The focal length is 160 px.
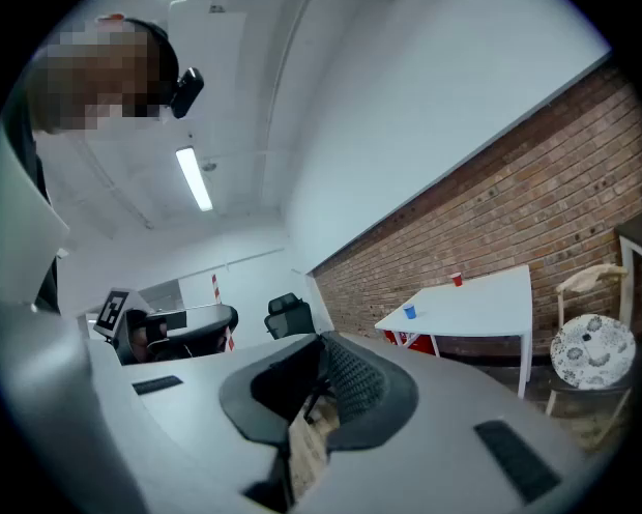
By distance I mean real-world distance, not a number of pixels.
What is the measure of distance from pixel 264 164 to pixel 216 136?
0.900m

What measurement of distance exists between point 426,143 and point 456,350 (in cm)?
166.6

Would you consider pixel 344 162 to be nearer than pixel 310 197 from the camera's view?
Yes

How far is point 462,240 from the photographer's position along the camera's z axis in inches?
33.86

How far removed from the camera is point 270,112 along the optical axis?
1511 millimetres

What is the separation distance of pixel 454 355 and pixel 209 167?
3539 millimetres

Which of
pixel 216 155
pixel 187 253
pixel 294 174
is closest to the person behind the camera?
pixel 216 155

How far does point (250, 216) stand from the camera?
11.356ft

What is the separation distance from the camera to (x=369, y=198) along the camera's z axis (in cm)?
132.6

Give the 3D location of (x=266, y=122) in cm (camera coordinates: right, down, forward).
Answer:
(-72.9, -177.4, 165.0)

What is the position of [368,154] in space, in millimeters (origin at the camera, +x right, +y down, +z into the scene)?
(402, -876, 1178)

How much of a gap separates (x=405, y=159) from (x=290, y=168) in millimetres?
2208

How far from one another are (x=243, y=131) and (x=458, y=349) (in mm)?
3401

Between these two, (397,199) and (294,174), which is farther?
(294,174)

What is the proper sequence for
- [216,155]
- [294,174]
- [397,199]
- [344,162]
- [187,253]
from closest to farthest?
[397,199] → [344,162] → [216,155] → [294,174] → [187,253]

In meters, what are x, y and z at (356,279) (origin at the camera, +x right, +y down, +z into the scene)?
(0.480, 0.301, 2.077)

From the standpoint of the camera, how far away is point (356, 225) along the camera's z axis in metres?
1.579

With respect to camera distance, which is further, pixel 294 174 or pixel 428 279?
pixel 294 174

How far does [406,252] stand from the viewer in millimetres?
1302

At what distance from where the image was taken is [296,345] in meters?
0.090

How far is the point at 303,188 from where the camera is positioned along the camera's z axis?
2349 mm

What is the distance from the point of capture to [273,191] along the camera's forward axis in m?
3.090

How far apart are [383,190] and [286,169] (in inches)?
83.10
